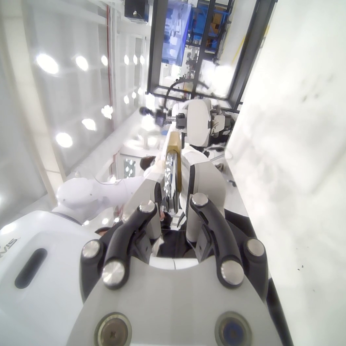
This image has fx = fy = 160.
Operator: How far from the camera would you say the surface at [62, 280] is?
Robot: 0.3 m.
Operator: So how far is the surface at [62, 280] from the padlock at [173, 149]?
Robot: 0.3 m.
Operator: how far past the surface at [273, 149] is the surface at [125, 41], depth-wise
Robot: 4.4 m.
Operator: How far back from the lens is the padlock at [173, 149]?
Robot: 0.1 m.
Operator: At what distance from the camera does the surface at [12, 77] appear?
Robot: 2.8 m.
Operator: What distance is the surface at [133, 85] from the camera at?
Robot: 5.7 m.
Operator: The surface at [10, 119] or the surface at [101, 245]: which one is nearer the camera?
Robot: The surface at [101, 245].
